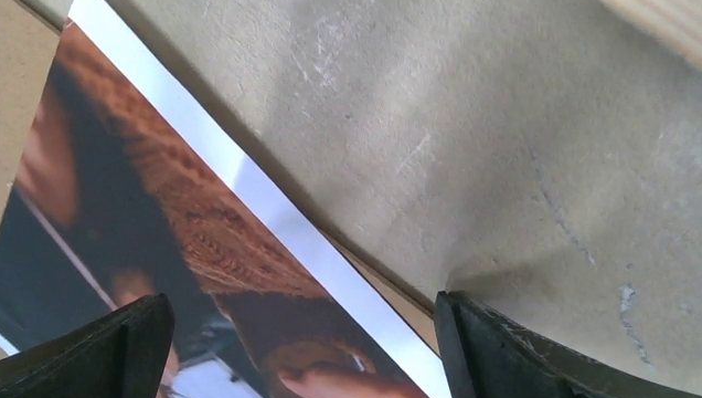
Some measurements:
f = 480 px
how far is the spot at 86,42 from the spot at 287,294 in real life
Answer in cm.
Around 11.3 cm
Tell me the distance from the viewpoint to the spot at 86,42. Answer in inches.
Around 6.3 in
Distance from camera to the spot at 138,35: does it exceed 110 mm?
Yes
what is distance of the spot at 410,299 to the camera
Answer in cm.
Around 15.8 cm
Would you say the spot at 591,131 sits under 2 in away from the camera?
No
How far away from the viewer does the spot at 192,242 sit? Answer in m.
Around 0.187 m
